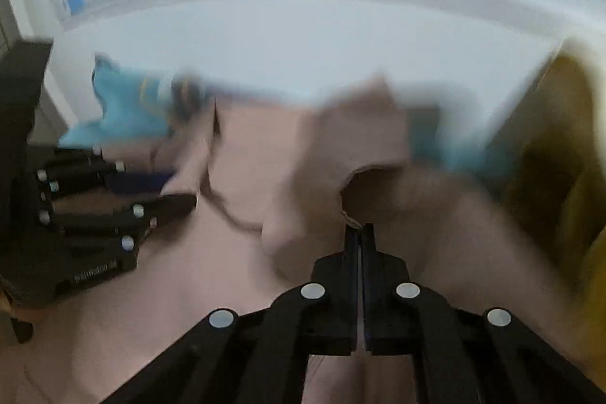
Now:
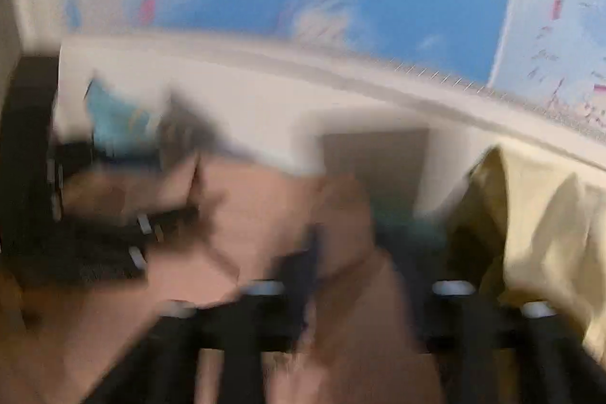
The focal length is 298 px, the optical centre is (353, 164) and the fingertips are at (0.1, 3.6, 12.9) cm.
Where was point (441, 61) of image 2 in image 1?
out of view
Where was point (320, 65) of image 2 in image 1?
out of view
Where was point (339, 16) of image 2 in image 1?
out of view
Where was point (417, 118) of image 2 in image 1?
[470, 24]
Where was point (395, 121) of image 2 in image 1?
[445, 29]
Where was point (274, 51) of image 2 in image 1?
out of view
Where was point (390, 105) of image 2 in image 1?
[440, 13]
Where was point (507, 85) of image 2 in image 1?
out of view
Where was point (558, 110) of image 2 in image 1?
out of view
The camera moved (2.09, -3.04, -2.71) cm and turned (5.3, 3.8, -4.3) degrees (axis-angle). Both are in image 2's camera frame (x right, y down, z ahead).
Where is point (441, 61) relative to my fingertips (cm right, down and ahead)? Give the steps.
Same point in image 1: out of view, so can't triangulate
Depth by eye ≈ 13.9 cm
Right of the camera ≈ 4.4 cm
Down from the camera ≈ -5.2 cm
Offset = (right, down, depth) - fingertips = (4.4, -5.2, 13.9) - (0.1, 3.6, 12.9) = (4.3, -8.8, 1.0) cm
Would closing now pinch that exact spot? no
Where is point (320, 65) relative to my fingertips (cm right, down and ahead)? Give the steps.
Same point in image 1: out of view, so can't triangulate
Depth by eye ≈ 17.1 cm
Right of the camera ≈ -2.0 cm
Down from the camera ≈ -5.9 cm
Offset = (right, down, depth) - fingertips = (-2.0, -5.9, 17.1) - (0.1, 3.6, 12.9) = (-2.1, -9.5, 4.2) cm
Would closing now pinch that exact spot? no
